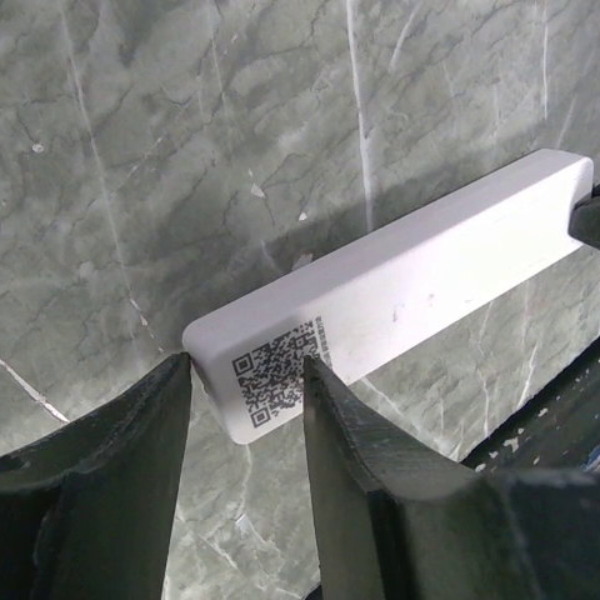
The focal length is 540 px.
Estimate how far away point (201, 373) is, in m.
0.147
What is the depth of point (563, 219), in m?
0.182
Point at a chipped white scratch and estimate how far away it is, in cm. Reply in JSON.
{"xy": [406, 28], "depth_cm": 15.6}
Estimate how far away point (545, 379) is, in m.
0.248
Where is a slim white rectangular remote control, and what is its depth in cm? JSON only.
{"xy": [351, 309], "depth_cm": 15.4}
